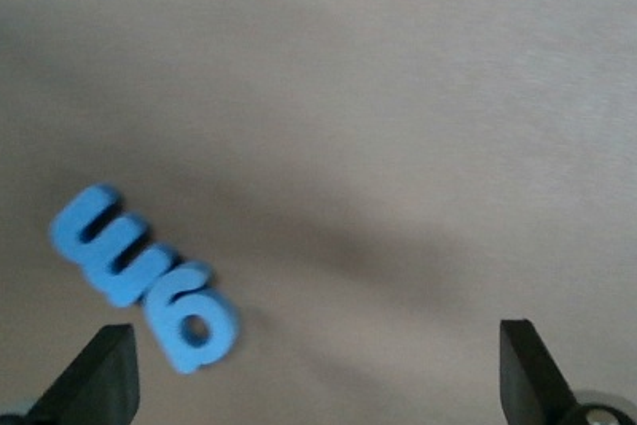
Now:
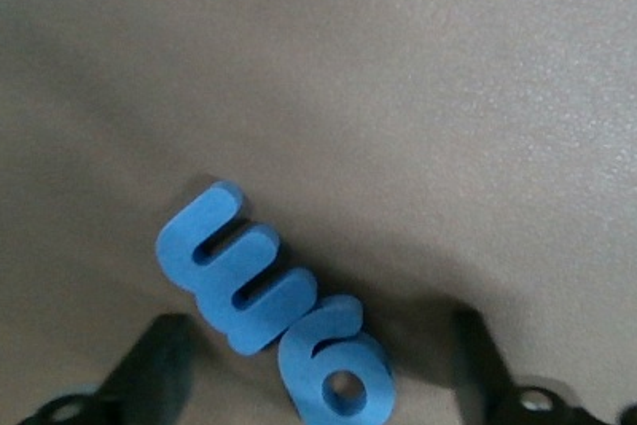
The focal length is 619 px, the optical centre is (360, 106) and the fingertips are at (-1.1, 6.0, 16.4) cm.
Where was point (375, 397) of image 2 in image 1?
[219, 332]
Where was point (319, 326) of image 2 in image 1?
[174, 283]
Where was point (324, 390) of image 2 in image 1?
[179, 330]
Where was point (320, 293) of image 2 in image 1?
[175, 258]
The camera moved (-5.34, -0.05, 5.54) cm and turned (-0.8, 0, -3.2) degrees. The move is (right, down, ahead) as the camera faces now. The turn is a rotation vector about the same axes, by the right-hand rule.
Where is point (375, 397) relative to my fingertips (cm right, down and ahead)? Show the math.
In image 1: (219, 332)
Lens distortion: small
Without the rotation = (219, 332) rotated by (0.8, 0, 3.2) degrees = (208, 314)
Shift in x = 208 − 375 = -167 px
Pixels from centre = 208 − 360 = -152 px
Depth = (focal length × move right − pixels from centre × move ahead) / shift = (619 × (-5.34) − (-152) × 5.54) / (-167) = (-3305.46 − (-842.08)) / (-167) = -2463.38 / (-167) = 14.8 cm
Right of the camera = (x − centre x) × depth / focal length = (375 − 360) × 14.8 / 619 = 0.4 cm
Down from the camera = (y − centre y) × depth / focal length = (397 − 106) × 14.8 / 619 = 7.0 cm
From the fingertips = (right, down, depth) − fingertips = (0.4, 7.0, 14.8) − (-1.1, 6.0, 16.4) = (1.5, 1.0, -1.6) cm
Between the fingers? yes
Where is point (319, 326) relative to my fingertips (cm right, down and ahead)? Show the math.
In image 1: (174, 283)
Lens distortion: small
Without the rotation = (174, 283) rotated by (0.8, 0, 3.2) degrees = (165, 263)
Shift in x = 165 − 319 = -154 px
Pixels from centre = 165 − 360 = -195 px
Depth = (focal length × move right − pixels from centre × move ahead) / shift = (619 × (-5.34) − (-195) × 5.54) / (-154) = (-3305.46 − (-1080.3)) / (-154) = -2225.16 / (-154) = 14.4 cm
Right of the camera = (x − centre x) × depth / focal length = (319 − 360) × 14.4 / 619 = -1.0 cm
Down from the camera = (y − centre y) × depth / focal length = (326 − 106) × 14.4 / 619 = 5.1 cm
From the fingertips = (right, down, depth) − fingertips = (-1.0, 5.1, 14.4) − (-1.1, 6.0, 16.4) = (0.1, -0.9, -2.0) cm
Between the fingers? yes
